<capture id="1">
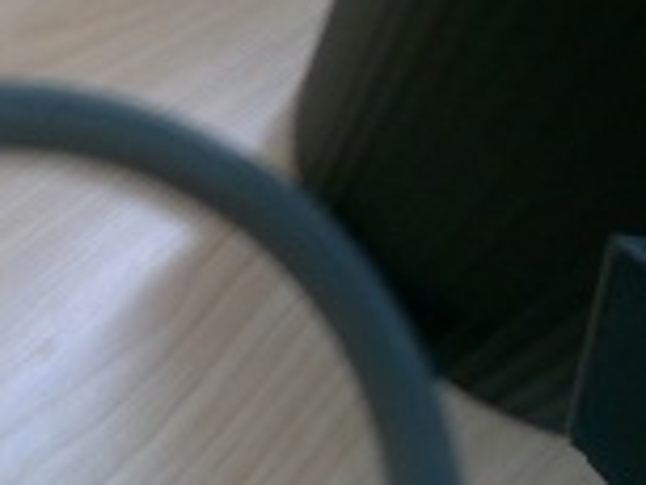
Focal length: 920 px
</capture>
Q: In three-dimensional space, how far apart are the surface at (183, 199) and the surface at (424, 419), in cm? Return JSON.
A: {"value_cm": 10.3}
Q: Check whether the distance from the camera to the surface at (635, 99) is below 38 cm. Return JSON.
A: {"value": true}
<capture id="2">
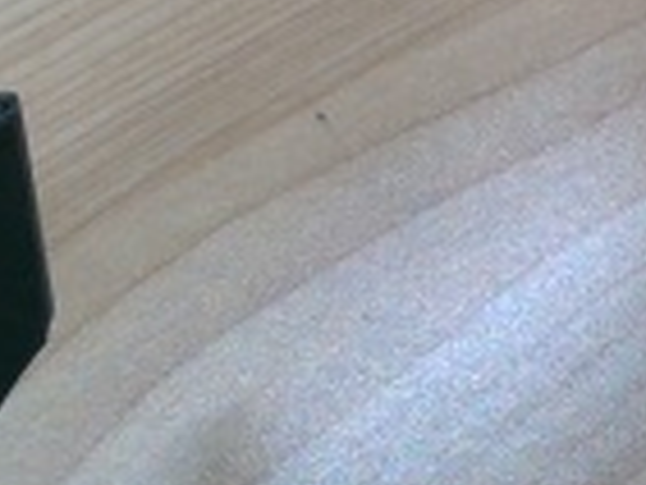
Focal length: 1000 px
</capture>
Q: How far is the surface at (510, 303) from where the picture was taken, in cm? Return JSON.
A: {"value_cm": 13.6}
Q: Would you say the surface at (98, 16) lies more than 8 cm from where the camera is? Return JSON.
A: {"value": true}
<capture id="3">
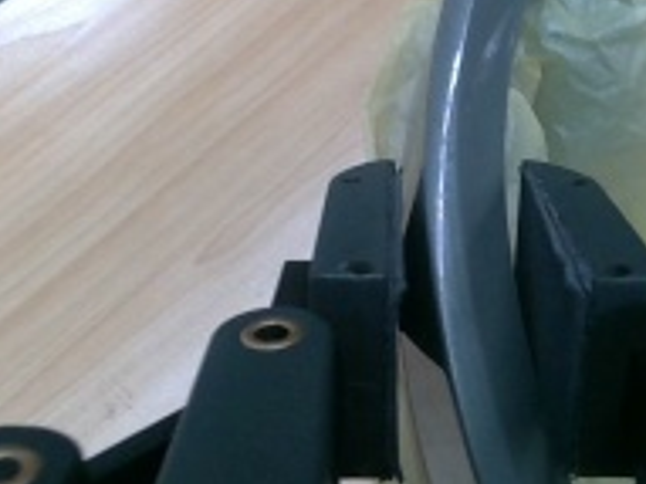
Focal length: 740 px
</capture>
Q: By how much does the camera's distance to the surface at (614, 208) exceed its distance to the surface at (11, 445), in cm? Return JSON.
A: {"value_cm": 2.6}
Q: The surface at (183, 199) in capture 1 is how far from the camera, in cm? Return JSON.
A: {"value_cm": 30.2}
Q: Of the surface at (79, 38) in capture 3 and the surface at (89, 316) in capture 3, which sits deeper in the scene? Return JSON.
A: {"value": "surface at (79, 38) in capture 3"}
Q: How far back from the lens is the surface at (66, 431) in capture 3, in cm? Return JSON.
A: {"value_cm": 37.0}
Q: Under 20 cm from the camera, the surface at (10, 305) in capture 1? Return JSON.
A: {"value": false}
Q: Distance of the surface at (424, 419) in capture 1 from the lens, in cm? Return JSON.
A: {"value_cm": 26.9}
